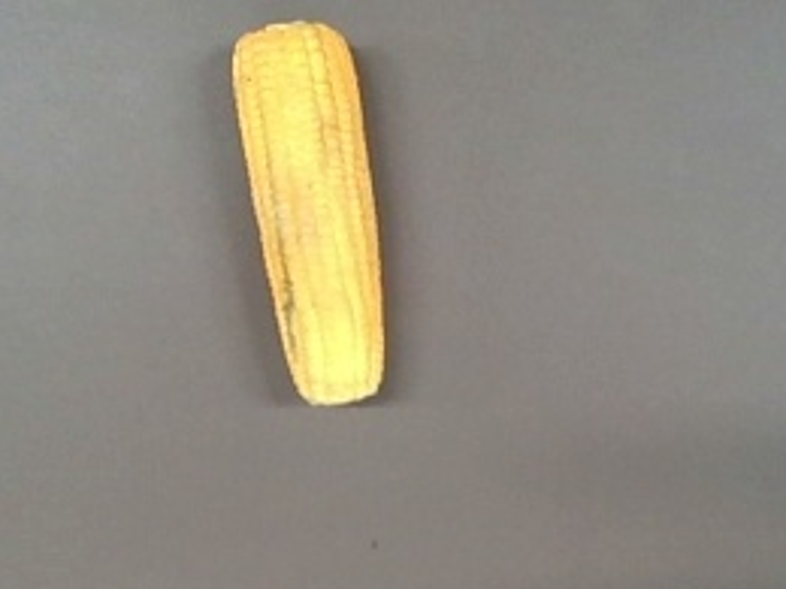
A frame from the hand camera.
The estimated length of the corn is 15.2 cm.
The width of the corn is 4.8 cm.
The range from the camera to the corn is 45.6 cm.
